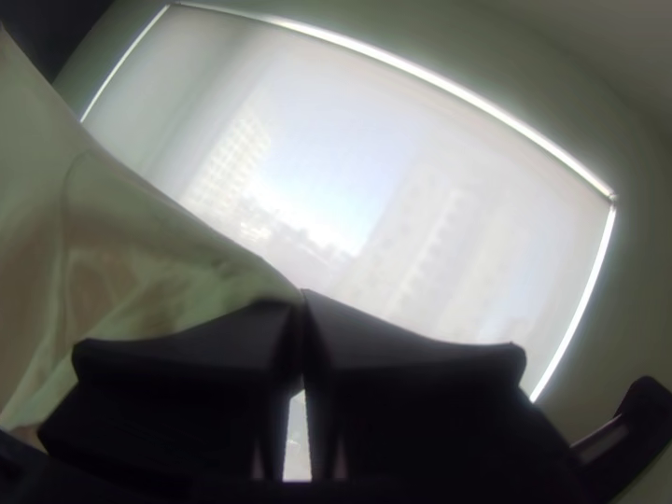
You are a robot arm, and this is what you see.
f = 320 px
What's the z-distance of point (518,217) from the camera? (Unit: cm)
About 76.8 cm
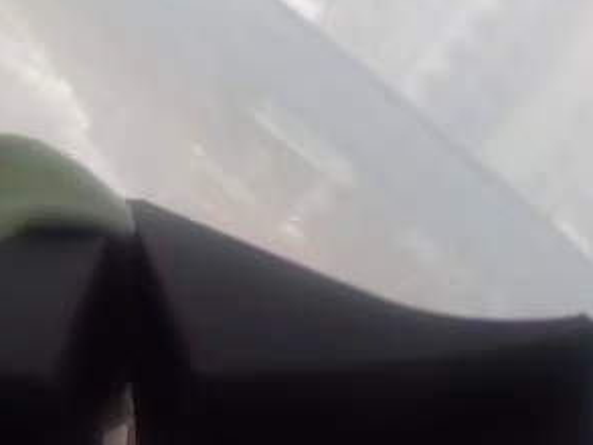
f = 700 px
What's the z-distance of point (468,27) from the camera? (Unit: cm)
About 52.4 cm
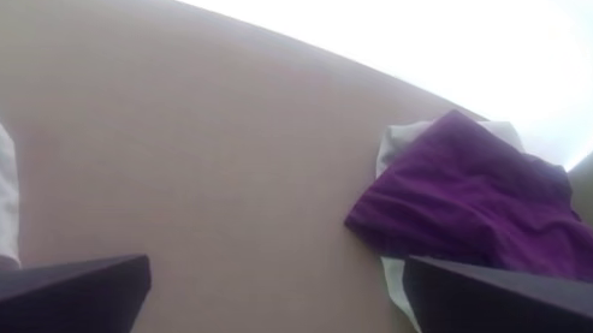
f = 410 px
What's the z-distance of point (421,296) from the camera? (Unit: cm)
About 9.8 cm
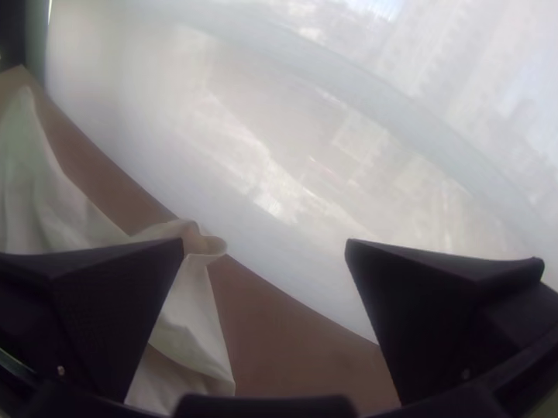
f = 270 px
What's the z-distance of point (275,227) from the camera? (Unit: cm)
About 56.6 cm
